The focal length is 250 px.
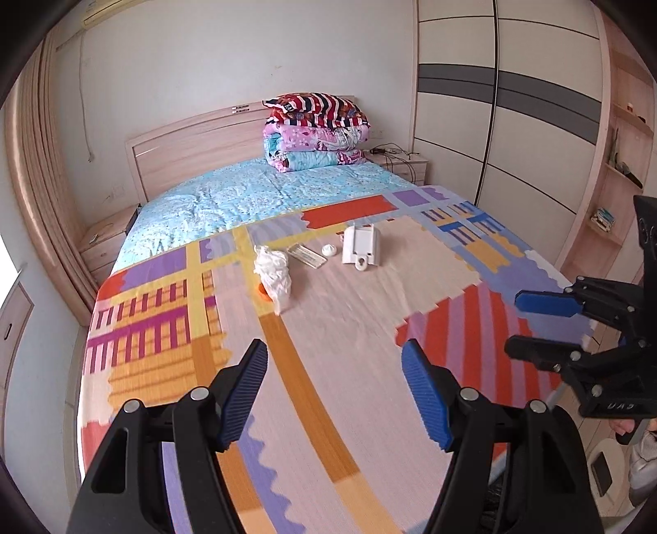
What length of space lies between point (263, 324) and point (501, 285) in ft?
1.107

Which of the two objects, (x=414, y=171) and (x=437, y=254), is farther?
(x=414, y=171)

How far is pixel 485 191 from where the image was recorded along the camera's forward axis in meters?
1.643

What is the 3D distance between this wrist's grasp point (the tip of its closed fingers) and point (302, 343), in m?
0.137

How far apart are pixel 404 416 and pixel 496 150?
6.470 feet

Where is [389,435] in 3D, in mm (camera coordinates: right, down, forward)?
(47, 136, 189)

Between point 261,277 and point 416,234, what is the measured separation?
261 millimetres

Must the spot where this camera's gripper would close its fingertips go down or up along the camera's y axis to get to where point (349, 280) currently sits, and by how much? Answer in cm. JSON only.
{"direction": "up", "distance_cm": 3.6}

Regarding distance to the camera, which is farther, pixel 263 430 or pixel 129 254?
pixel 129 254

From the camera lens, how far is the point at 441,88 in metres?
1.533

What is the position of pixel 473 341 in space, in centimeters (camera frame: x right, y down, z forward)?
(16.0, 7.1, 25.5)

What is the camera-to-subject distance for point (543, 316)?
273mm

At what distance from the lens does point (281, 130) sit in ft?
4.230

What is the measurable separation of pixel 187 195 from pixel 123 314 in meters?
1.317

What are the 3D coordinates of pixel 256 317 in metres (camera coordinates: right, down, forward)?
(-0.092, 0.043, 0.283)

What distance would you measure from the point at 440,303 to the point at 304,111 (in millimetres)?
1444

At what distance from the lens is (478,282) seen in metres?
0.324

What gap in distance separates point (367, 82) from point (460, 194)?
124.1 centimetres

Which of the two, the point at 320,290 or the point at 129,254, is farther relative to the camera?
the point at 129,254

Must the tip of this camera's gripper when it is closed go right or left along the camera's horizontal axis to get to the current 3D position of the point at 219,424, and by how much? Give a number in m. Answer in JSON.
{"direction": "left", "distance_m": 0.036}

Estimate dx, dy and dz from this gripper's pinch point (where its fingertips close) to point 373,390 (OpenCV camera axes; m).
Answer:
(0.036, 0.068, 0.091)

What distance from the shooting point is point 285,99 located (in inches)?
48.67

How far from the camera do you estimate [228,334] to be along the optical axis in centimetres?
26.4

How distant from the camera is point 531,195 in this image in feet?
4.221

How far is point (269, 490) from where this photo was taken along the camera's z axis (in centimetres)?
14.9

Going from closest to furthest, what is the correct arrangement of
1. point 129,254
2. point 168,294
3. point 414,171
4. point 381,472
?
point 381,472 → point 168,294 → point 129,254 → point 414,171

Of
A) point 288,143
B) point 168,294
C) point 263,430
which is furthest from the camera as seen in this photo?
point 288,143
